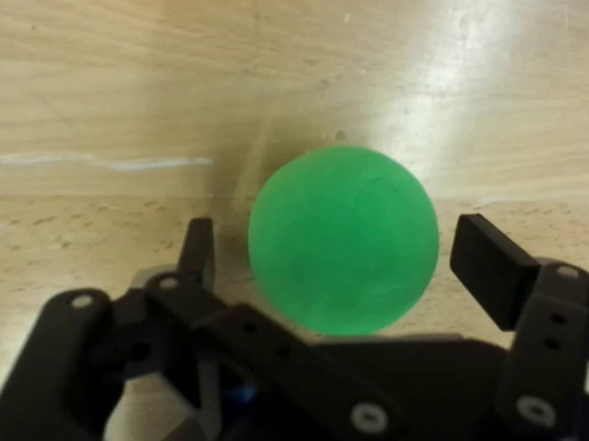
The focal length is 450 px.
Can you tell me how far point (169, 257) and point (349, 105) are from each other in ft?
0.308

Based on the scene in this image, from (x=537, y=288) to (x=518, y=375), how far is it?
0.039m

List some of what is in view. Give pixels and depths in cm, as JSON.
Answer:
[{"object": "green ball", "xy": [344, 241], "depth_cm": 13.8}]

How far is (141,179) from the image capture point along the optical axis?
169 mm

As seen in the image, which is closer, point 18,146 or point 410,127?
point 18,146

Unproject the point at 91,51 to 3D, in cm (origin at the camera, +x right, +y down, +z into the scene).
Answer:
(-7.1, -5.9, 15.4)

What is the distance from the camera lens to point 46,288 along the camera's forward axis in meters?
0.171

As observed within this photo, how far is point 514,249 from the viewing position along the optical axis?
0.134 m

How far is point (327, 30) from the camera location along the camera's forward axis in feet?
0.558

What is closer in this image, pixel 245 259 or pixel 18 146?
pixel 18 146

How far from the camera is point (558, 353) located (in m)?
0.082

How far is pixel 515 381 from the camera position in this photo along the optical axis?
7.5 centimetres

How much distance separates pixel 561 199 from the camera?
0.220 meters

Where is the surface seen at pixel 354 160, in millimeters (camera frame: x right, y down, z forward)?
(19, -20, 147)

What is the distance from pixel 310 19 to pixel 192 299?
11.7 centimetres

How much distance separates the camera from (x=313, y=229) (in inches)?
5.45

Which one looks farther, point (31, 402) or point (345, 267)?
point (345, 267)

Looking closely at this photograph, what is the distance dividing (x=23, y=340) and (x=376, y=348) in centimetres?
15.2
